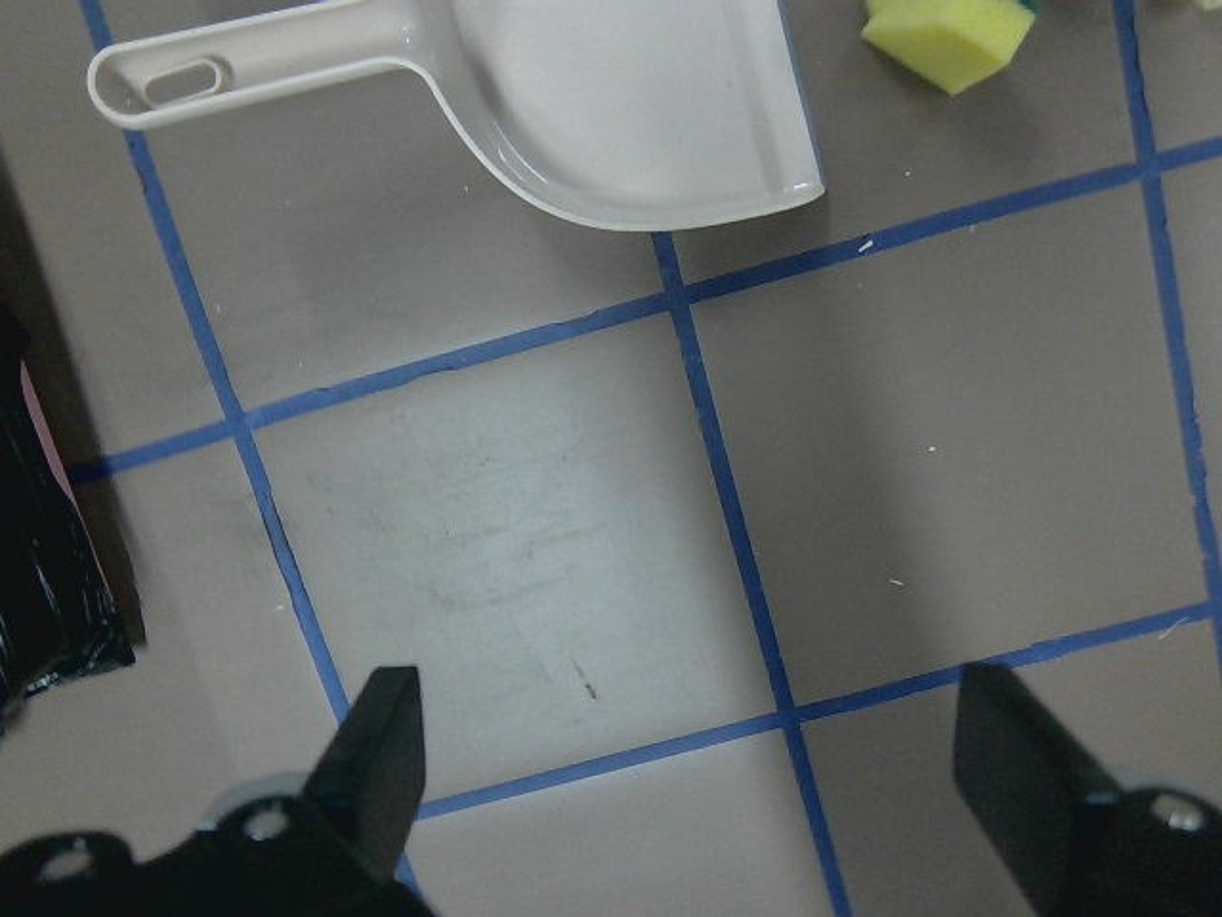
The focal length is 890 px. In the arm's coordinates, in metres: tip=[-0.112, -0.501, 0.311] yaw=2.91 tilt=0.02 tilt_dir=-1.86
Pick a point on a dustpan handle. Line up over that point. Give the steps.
Dustpan handle: at (159, 81)
Where the gripper would land: (661, 420)
Offset right in the picture ≈ -0.208 m
Offset up in the picture ≈ 0.156 m
Picture right, in the arm's axes = (cos(yaw), sin(yaw)) = (cos(2.91), sin(2.91)) = (-0.973, 0.230)
Picture up, in the arm's axes = (-sin(yaw), cos(yaw)) = (-0.230, -0.973)
Move = offset right * picture right + offset up * picture up = -0.208 * (-0.973, 0.230) + 0.156 * (-0.230, -0.973) = (0.167, -0.200) m
New position = tip + move = (-0.112, -0.501) + (0.167, -0.200) = (0.055, -0.701) m
Length of the move = sqrt(0.167^2 + (-0.200)^2) = 0.261 m
Lined up to begin with (within 0.02 m)? 0.261 >= 0.02, so no
